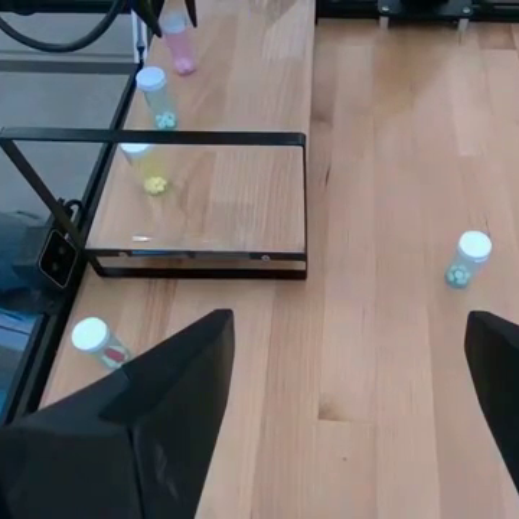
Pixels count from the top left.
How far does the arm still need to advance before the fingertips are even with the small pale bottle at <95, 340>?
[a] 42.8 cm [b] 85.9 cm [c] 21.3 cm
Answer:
[c]
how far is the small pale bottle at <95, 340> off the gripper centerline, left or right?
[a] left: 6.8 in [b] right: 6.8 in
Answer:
[a]
